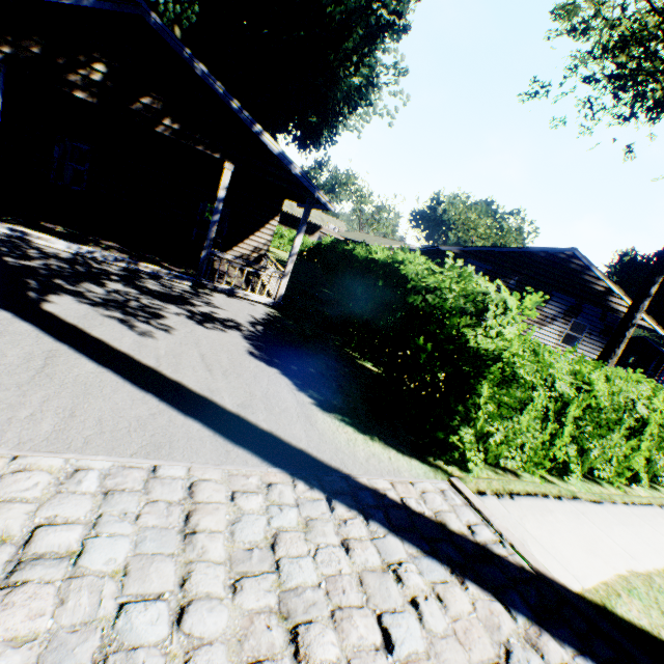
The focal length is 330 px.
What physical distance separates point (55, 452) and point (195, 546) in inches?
61.7

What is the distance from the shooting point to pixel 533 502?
5.04 m

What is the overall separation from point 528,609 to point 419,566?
1.12 m

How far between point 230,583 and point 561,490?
5.88m

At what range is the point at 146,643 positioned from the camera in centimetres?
195

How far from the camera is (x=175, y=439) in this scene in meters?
3.70

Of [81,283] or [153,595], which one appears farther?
[81,283]

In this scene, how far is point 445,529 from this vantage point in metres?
3.86

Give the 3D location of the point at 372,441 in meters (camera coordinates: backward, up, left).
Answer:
(-5.21, -1.72, -0.64)

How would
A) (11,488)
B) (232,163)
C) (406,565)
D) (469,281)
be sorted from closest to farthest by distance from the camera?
(11,488)
(406,565)
(469,281)
(232,163)

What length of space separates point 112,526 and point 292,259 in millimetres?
8967

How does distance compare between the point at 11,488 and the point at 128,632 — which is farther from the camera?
the point at 11,488

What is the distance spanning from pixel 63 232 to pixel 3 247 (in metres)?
2.84

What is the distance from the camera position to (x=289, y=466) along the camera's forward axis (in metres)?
3.96

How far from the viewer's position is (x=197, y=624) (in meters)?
2.13

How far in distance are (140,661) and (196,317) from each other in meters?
6.34

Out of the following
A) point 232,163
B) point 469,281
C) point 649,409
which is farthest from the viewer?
point 232,163

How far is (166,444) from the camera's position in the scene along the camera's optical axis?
11.7 ft

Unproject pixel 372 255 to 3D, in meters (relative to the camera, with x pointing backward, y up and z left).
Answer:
(-9.77, 2.24, -1.21)

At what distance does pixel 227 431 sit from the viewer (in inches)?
164

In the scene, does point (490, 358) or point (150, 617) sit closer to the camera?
point (150, 617)

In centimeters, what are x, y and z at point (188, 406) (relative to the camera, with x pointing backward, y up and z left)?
(-434, -97, 188)

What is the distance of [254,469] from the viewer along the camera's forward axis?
12.1 ft
